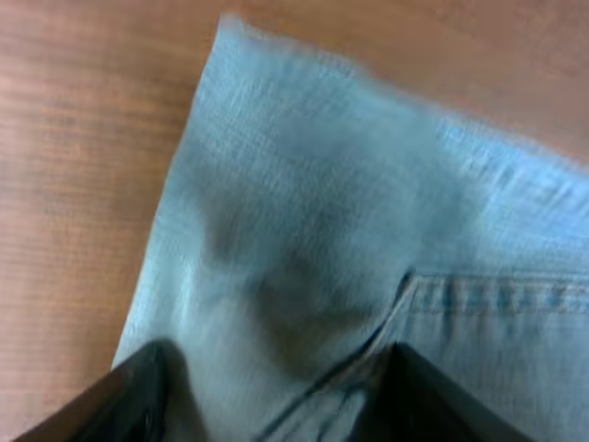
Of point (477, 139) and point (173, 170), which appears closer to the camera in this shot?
point (173, 170)

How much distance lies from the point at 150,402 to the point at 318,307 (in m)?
0.045

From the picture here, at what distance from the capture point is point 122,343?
0.315ft

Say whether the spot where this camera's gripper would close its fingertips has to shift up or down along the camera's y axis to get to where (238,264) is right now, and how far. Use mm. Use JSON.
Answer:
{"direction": "up", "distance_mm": 23}

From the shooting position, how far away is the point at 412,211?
115 millimetres

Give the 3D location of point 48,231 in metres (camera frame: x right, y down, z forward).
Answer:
(-0.056, 0.002, 0.088)

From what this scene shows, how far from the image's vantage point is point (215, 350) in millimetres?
95

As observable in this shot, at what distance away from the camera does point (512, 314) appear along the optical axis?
0.129m

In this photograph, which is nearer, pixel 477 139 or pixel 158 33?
pixel 158 33

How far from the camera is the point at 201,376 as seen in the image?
9.4 cm

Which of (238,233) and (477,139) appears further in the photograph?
(477,139)

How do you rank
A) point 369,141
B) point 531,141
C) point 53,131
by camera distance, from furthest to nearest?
point 531,141, point 369,141, point 53,131

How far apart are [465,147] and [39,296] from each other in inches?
4.84

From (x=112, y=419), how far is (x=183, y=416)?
32mm

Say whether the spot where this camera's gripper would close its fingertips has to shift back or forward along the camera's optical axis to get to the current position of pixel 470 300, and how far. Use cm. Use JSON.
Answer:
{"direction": "forward", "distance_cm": 2.9}

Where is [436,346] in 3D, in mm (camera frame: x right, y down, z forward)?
(42, 37, 119)

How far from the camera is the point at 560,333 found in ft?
0.448

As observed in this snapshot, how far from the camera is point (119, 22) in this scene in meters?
0.088

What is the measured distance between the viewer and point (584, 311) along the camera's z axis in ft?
0.460

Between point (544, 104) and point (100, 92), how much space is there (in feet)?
0.453

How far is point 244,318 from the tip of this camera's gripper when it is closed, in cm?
1.3

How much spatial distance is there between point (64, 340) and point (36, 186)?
0.037m

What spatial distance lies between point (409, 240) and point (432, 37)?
60mm

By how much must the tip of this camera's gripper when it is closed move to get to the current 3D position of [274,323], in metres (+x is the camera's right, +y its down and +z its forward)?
(-0.001, -0.008, 0.004)

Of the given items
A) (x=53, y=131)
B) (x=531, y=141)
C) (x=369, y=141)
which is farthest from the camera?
(x=531, y=141)

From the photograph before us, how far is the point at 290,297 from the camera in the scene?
10.1 cm

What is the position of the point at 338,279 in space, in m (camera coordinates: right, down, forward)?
(0.011, 0.015, 0.106)
